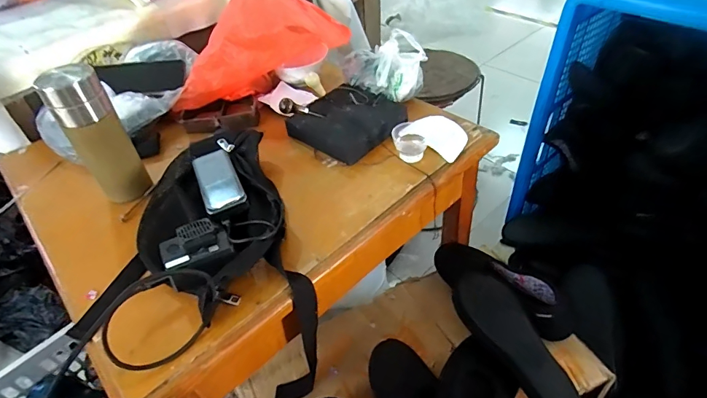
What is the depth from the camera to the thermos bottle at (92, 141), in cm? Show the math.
Opposite edges: (58, 66), (130, 201)
Actual size across the view: about 20.8 cm
Apparent size = sqrt((130 - 58)^2 + (201 - 66)^2) = 153 px
Focal length: about 420 px
Distance from the camera = focal length * actual size / apparent size = 420 * 20.8 / 153 = 57.1 cm
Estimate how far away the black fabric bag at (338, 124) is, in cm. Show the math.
Opposite edges: (285, 124), (407, 112)
Actual size across the view: about 20.4 cm
Apparent size = sqrt((407 - 285)^2 + (124 - 112)^2) = 123 px
Distance from the camera = focal length * actual size / apparent size = 420 * 20.4 / 123 = 69.7 cm
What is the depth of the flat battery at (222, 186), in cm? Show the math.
Opposite edges: (206, 154), (228, 209)
Actual size across the view: about 8.1 cm
Apparent size = sqrt((228 - 206)^2 + (209 - 154)^2) = 59 px
Distance from the camera = focal length * actual size / apparent size = 420 * 8.1 / 59 = 57.7 cm
